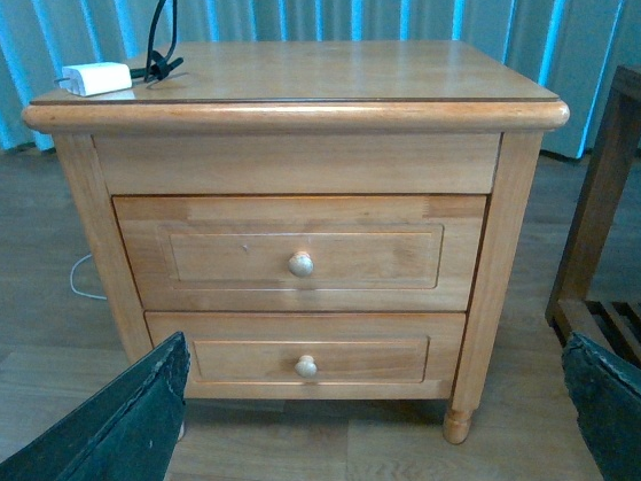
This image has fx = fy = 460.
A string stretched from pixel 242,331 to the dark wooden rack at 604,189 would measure 591 mm.
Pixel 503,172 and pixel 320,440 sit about 463 mm from each other.
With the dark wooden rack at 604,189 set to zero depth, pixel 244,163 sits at -278 mm.
